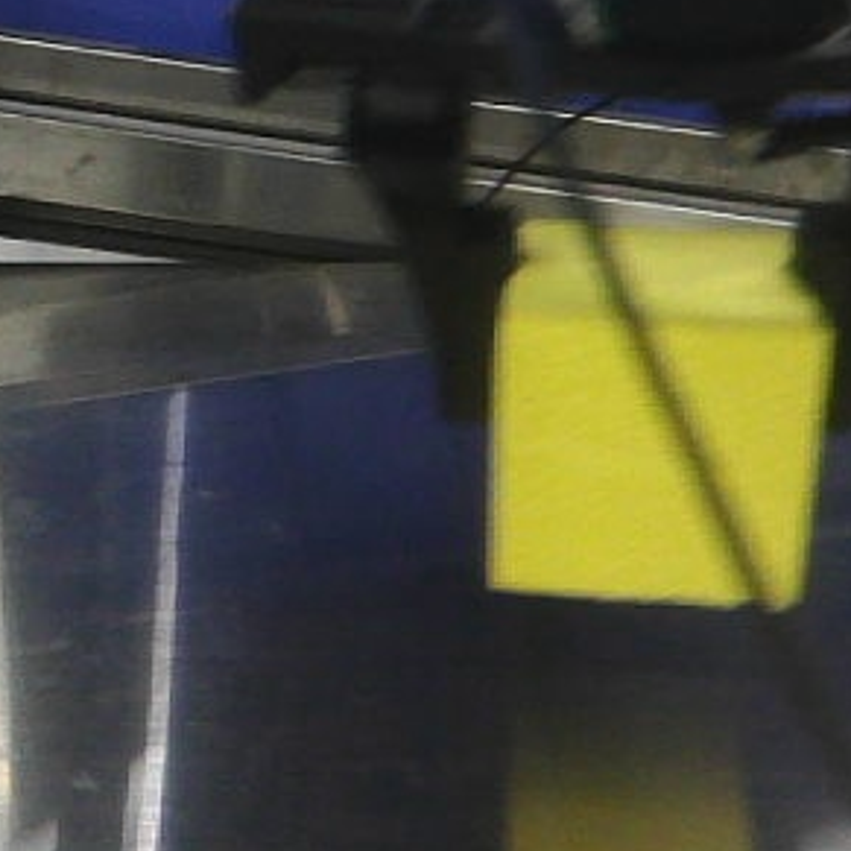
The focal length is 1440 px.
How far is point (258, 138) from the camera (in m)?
0.71
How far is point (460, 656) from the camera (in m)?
0.36
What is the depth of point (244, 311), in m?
0.71
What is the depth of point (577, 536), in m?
0.28
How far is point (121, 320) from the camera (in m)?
0.71
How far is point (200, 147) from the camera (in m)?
0.70
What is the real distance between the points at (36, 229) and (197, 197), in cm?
13.1
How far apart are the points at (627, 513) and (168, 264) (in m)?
0.54
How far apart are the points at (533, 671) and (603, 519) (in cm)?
8.6
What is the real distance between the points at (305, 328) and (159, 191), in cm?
9.6
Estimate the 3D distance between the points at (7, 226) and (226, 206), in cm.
15.4
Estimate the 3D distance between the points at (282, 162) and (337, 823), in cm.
45.7
